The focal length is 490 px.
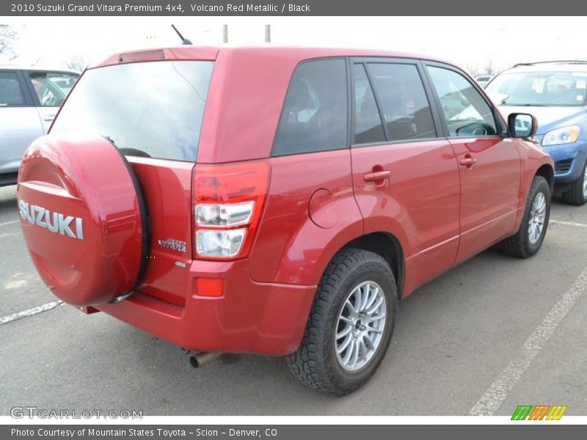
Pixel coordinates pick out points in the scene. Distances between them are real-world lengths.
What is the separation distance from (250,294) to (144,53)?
135 centimetres

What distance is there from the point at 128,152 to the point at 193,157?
1.51ft

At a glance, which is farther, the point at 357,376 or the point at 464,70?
the point at 464,70

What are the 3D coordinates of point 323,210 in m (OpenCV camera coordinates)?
(0.14, -0.04, 2.30)

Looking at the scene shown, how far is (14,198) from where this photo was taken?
739cm

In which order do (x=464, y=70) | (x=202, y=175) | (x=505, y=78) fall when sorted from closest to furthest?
1. (x=202, y=175)
2. (x=464, y=70)
3. (x=505, y=78)

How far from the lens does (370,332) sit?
271cm

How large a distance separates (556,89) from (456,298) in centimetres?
461

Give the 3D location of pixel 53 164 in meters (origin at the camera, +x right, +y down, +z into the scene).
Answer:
(-1.07, -0.25, 2.19)

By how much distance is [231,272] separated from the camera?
2057mm

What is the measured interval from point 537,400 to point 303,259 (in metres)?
1.49

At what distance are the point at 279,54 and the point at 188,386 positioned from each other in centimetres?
185

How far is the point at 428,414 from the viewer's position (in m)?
2.49

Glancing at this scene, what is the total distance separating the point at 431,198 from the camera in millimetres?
2975

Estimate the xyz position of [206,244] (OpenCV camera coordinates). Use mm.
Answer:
(-367, 104, 2064)

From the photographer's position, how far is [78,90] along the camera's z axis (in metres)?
2.86

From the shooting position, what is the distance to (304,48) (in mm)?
2428

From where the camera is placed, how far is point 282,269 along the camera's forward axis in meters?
2.21

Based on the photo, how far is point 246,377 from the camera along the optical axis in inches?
112

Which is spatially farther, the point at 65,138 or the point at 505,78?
the point at 505,78

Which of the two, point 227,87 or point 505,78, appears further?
point 505,78

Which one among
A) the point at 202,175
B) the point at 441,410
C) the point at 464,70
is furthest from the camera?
the point at 464,70

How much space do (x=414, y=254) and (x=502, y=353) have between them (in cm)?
83
